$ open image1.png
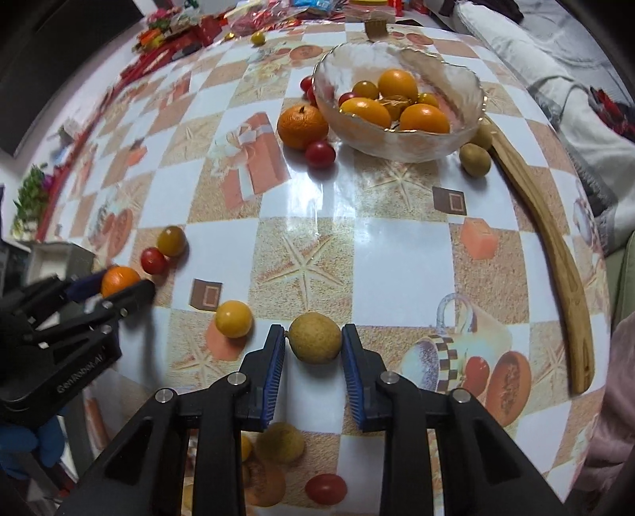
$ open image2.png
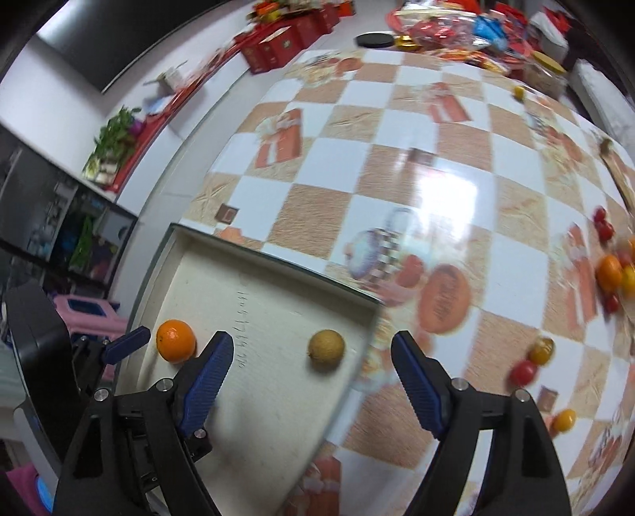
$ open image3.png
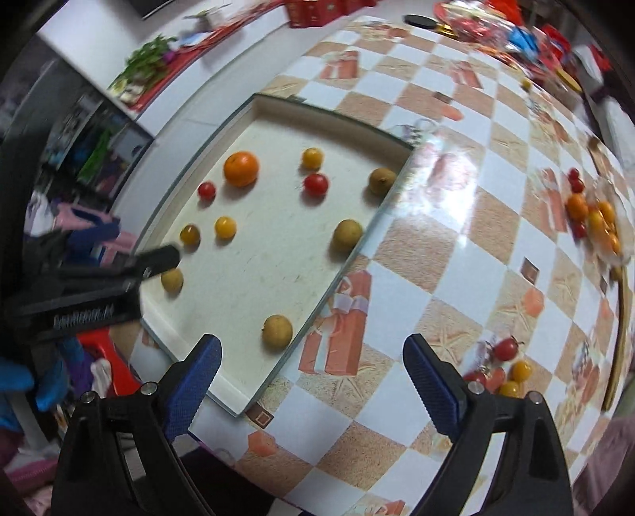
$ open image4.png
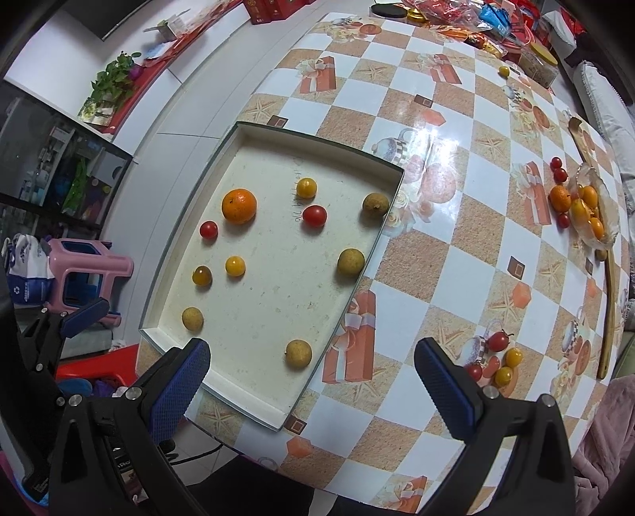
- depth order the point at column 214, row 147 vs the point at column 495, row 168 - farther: The point at column 214, row 147
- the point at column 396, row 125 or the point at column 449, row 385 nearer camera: The point at column 449, row 385
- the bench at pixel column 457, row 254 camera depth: 0.22 metres
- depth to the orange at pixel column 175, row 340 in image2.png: 0.17 metres
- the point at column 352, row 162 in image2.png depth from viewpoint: 0.22 metres
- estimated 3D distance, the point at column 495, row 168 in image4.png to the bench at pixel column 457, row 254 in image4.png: 0.13 metres
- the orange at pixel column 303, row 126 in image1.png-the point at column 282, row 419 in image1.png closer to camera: The point at column 282, row 419 in image1.png
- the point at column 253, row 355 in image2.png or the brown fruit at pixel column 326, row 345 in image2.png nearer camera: The brown fruit at pixel column 326, row 345 in image2.png
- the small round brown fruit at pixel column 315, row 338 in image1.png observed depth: 0.11 metres
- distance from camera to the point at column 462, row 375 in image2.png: 0.14 metres
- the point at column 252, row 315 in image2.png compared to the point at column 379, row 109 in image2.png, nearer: The point at column 252, row 315 in image2.png
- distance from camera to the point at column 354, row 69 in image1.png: 0.15 metres
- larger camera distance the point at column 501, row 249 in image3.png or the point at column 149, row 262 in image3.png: The point at column 501, row 249 in image3.png
